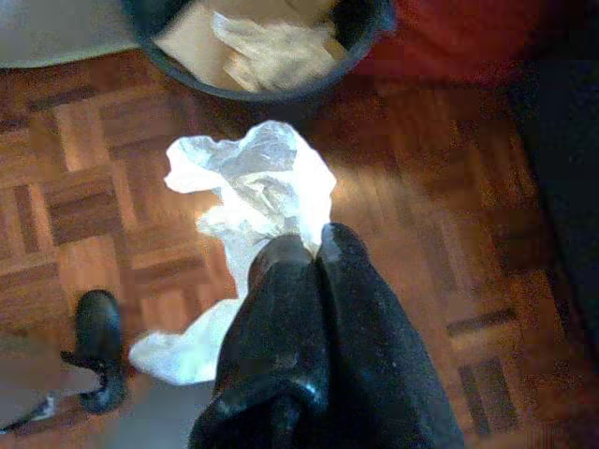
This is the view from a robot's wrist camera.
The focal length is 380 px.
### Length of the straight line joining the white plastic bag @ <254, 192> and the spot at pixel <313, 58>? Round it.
38 centimetres.

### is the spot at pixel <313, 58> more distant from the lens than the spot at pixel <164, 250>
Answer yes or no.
No.

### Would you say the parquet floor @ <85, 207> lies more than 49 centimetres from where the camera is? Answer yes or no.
Yes.

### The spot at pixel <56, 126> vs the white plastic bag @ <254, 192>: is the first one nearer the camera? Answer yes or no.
No.

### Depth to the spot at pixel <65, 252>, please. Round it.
63 centimetres.

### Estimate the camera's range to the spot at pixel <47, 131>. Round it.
64 centimetres.

